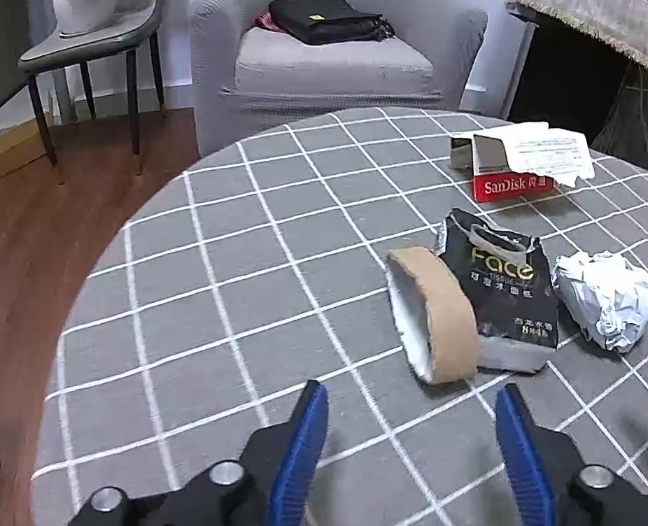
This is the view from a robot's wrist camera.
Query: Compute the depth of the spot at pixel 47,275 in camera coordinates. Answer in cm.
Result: 91.0 centimeters
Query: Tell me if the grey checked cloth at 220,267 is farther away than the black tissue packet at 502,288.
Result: yes
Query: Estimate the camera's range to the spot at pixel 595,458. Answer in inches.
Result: 5.3 inches
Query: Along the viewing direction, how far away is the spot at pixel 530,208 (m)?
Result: 0.257 meters
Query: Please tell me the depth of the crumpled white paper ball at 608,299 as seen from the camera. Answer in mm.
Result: 160 millimeters
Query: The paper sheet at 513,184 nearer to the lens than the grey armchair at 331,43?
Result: yes
